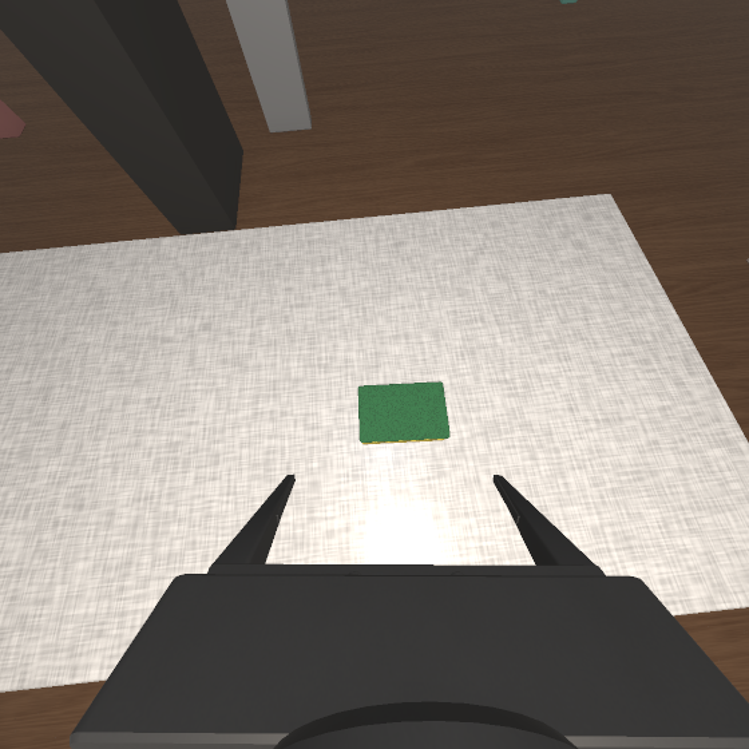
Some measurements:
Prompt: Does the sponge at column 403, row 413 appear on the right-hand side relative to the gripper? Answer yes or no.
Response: Yes

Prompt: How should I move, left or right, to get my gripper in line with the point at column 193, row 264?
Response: Left

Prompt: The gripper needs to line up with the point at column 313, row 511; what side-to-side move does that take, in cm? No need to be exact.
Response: Left: 7 cm

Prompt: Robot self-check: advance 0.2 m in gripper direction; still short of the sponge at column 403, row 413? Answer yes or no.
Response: No

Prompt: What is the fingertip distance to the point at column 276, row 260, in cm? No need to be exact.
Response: 35 cm

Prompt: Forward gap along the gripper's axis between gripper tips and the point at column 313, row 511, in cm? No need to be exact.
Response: 8 cm

